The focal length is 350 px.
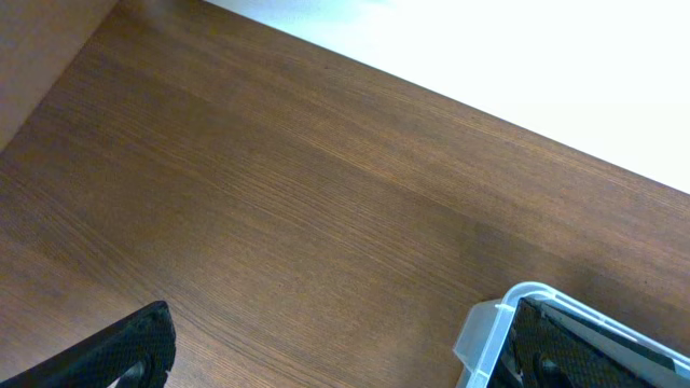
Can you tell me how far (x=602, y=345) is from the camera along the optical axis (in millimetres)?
67

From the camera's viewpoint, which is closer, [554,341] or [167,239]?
[554,341]

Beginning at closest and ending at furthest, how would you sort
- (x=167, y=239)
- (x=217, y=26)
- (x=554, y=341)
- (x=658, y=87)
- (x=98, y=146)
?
(x=554, y=341) < (x=658, y=87) < (x=167, y=239) < (x=98, y=146) < (x=217, y=26)

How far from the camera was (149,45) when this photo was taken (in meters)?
0.518

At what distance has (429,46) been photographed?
1.392 ft

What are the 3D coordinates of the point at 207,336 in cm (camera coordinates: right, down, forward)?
(-16.4, 16.8, 41.3)

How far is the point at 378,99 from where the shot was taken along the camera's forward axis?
491 mm

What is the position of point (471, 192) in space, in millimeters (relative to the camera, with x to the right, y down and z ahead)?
(163, -3, 454)

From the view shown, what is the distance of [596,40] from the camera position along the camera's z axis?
1.052ft

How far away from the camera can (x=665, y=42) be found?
0.974 feet

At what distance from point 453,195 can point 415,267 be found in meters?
0.106

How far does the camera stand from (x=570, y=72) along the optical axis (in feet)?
1.203

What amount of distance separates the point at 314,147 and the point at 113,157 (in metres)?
0.273

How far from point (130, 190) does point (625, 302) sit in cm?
63.8

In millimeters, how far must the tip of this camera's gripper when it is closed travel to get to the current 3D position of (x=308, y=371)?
354

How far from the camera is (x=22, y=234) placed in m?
0.446

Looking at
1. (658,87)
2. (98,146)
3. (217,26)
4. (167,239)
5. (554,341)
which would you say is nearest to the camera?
(554,341)

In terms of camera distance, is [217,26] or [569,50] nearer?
[569,50]

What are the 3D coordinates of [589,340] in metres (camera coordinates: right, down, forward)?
(0.048, 0.029, 0.069)

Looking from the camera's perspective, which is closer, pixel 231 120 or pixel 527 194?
pixel 527 194

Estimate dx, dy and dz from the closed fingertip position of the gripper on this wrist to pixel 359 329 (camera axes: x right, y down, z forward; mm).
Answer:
(17, 125, 318)

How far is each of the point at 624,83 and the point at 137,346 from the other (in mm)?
449

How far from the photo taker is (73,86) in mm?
501

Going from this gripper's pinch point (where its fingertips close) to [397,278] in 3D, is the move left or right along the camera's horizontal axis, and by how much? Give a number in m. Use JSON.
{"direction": "right", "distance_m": 0.064}

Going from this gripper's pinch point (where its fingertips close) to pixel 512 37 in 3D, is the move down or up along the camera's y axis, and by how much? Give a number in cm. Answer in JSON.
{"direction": "up", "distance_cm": 19.7}

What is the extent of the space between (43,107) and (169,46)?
0.195 meters

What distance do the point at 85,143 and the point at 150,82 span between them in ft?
0.400
